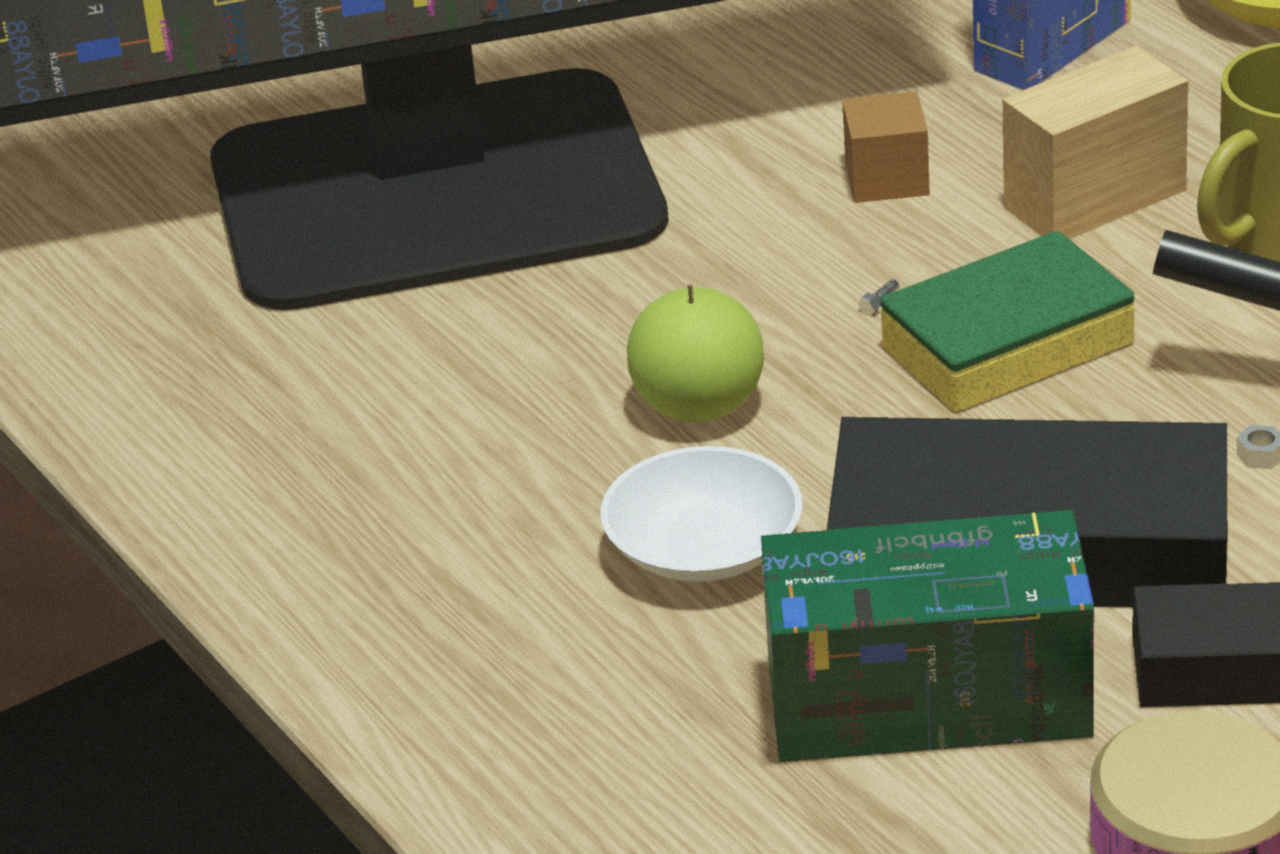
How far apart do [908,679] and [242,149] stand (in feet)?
1.937

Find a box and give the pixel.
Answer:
(928,636)

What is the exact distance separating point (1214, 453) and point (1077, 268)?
17.2cm

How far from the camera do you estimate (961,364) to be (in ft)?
5.823

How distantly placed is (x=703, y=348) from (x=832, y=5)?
1.315 ft

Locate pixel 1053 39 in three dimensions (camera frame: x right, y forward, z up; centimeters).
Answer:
(21.9, 201.5, 20.5)

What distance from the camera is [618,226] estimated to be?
6.304 feet

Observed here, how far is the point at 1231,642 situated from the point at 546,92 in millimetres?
588

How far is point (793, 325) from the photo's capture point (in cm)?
185.8

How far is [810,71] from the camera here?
2048mm

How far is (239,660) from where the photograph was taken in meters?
1.682

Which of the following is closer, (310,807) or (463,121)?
(463,121)

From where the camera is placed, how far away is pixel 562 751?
1.618 m

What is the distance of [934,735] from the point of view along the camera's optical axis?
1596 millimetres

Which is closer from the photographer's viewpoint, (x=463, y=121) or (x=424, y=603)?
(x=424, y=603)

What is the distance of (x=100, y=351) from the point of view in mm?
1882

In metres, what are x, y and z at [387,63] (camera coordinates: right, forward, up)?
(-0.128, 1.933, 0.184)

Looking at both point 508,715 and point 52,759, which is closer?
point 508,715
